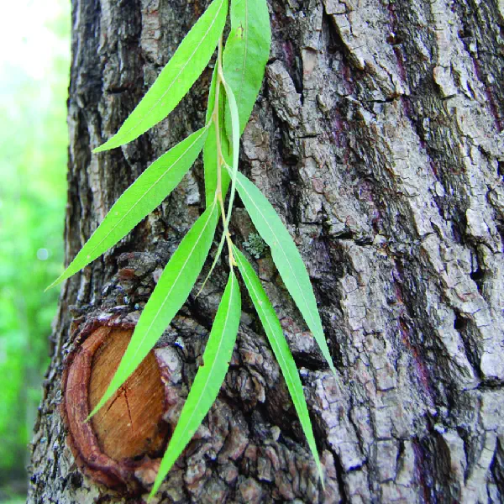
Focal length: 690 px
nearer the camera? the spot at column 203, row 83 or the narrow lanceolate leaf at column 278, row 348 the narrow lanceolate leaf at column 278, row 348
What's the camera's distance to the leaf stem? approx. 13 inches
Is the knot on trunk at less than 20 inches from the camera? Write 1 for yes and 0 for no. 1
The exposed inner wood is how far from the camera? approx. 12 inches
How far back from the lens is the spot at column 134, row 27? approx. 15 inches
